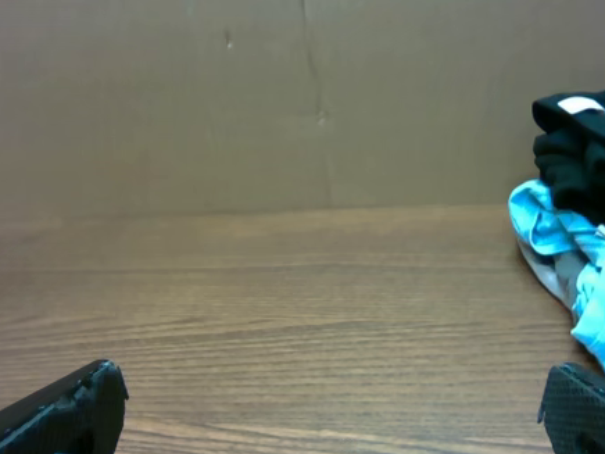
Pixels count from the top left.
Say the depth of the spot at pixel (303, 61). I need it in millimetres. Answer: 555mm.
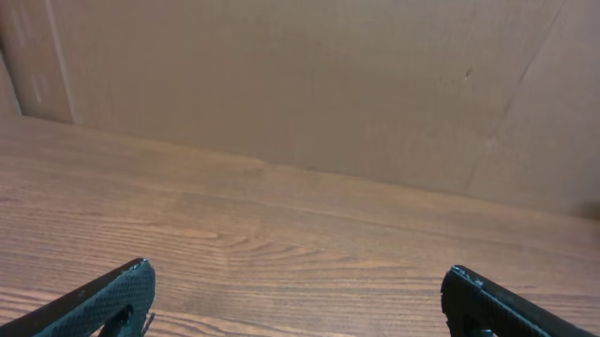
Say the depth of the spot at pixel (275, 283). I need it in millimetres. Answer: 337mm.
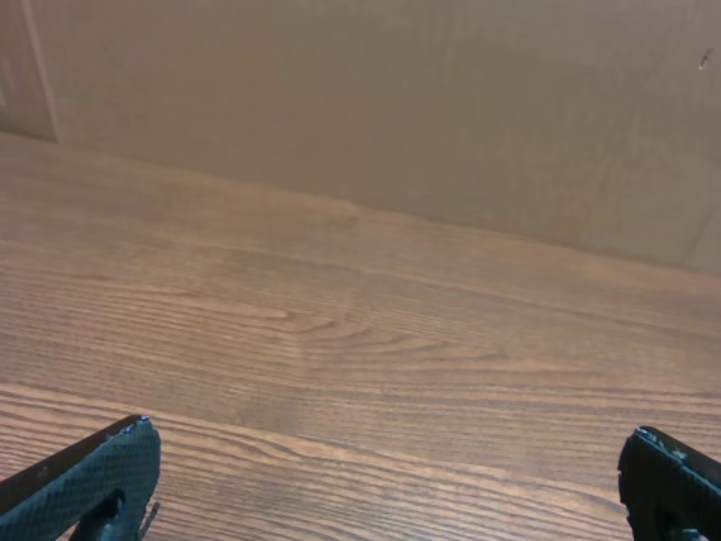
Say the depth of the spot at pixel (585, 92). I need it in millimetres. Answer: 506mm.
